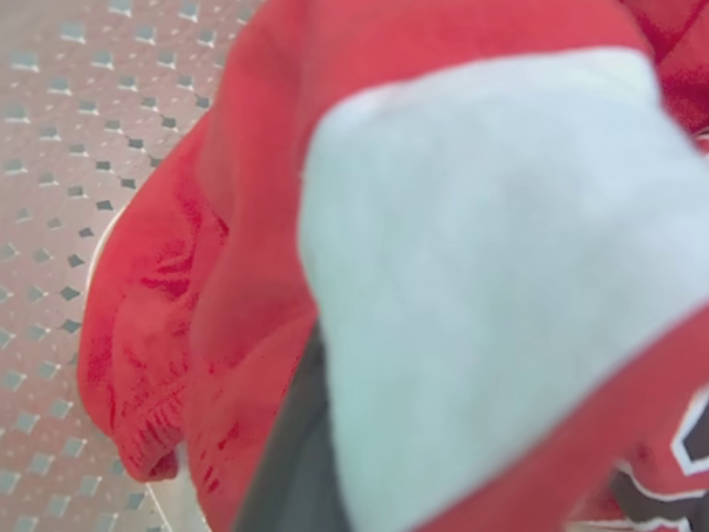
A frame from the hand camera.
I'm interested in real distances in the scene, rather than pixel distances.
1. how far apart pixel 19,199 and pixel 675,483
Around 16.8 cm
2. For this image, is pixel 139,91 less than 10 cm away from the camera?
No
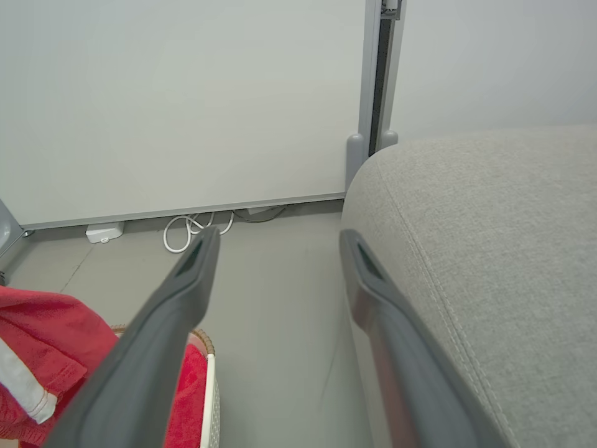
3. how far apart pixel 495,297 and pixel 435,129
Around 60.2 cm
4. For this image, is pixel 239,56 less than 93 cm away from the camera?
Yes
